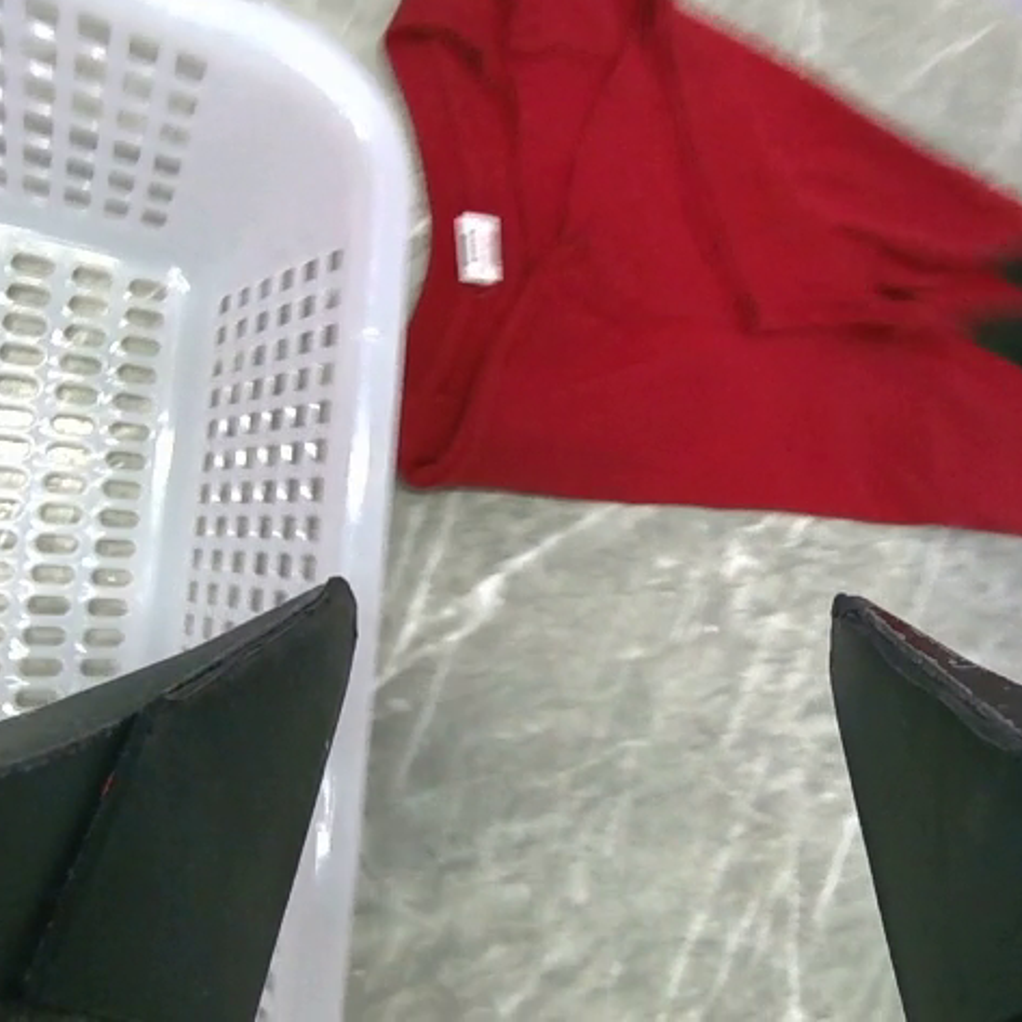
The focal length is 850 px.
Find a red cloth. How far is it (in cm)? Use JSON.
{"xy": [724, 320], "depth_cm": 41.1}
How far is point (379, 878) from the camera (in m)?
0.319
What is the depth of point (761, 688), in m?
0.432
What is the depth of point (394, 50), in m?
0.329
